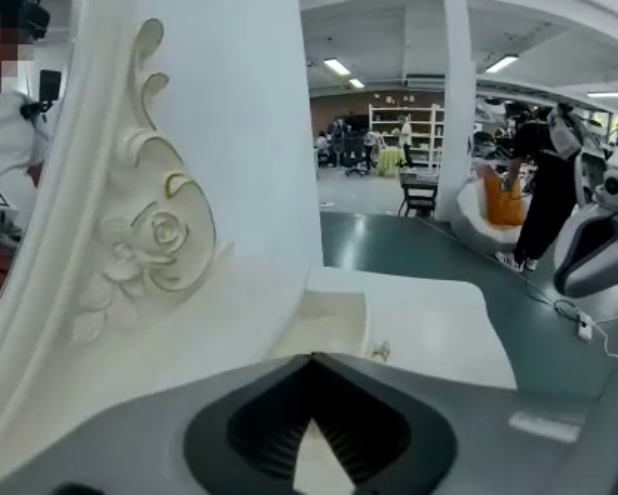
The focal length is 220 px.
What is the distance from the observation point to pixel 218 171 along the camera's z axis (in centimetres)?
30.5

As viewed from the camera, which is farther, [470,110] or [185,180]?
[470,110]

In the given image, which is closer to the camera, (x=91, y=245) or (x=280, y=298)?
(x=91, y=245)

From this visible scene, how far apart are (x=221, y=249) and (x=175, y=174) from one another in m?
0.13

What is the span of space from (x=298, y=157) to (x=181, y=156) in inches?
17.00

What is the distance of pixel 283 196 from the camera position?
54.0 centimetres

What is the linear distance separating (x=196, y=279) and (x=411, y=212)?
3.07 m

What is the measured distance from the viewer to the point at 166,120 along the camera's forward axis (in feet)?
0.68

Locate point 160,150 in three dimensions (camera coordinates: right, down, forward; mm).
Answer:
(-159, -106, 204)

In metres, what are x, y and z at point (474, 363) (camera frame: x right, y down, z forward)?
(0.222, 0.153, 0.240)

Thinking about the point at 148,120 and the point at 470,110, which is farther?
the point at 470,110

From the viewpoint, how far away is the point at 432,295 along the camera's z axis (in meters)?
0.36

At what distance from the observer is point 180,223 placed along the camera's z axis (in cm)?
23.4

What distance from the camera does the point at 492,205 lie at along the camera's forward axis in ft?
6.38

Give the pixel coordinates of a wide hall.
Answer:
(417, 169)

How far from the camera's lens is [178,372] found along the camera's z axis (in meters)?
0.17

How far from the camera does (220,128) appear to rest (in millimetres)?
297

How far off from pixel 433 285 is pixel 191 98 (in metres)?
0.49
